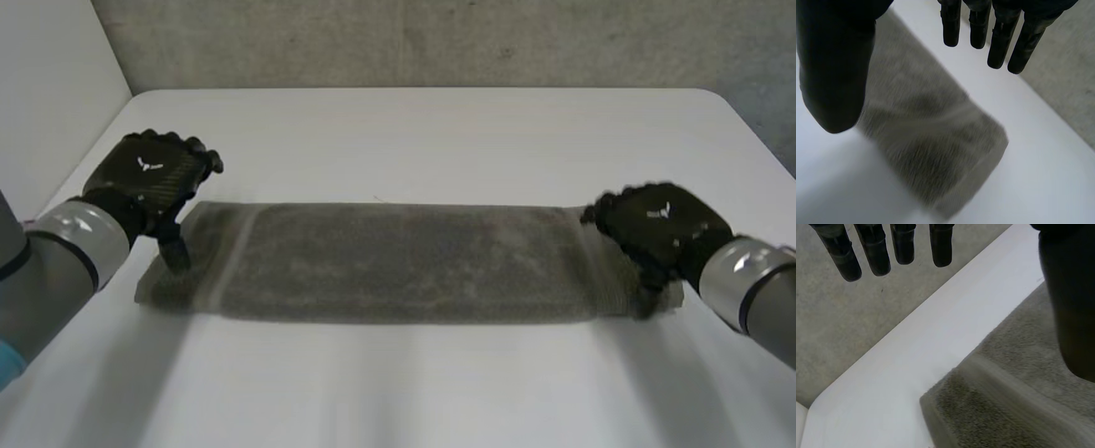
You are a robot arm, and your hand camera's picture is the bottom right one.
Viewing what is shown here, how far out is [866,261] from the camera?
59.1 cm

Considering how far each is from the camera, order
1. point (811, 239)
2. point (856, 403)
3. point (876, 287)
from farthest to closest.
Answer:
1. point (876, 287)
2. point (811, 239)
3. point (856, 403)

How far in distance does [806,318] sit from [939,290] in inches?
14.04

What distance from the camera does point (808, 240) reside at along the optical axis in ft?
1.750

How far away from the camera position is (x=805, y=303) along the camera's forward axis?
563 millimetres

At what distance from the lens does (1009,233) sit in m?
0.690

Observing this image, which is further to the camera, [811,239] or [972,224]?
[972,224]

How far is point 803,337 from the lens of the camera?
580mm

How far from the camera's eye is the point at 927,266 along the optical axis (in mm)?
663

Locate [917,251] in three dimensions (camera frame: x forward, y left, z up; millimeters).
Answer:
(642, 76, 236)

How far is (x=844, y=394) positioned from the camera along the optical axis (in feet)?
1.730

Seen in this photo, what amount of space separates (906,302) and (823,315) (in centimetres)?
21.8

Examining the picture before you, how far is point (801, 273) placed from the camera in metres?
0.544

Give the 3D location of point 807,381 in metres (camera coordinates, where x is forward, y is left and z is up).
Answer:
(0.609, 0.363, -0.120)

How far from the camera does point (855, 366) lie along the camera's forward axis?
2.019 feet

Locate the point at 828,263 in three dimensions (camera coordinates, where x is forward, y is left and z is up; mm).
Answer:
(561, 285, 178)

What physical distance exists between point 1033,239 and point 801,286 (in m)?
0.571

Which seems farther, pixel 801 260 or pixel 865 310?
pixel 865 310

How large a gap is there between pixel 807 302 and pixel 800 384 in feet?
0.711

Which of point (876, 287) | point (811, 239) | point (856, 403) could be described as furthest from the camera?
point (876, 287)

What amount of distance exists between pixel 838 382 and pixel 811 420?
108mm

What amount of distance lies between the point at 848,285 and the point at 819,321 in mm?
117
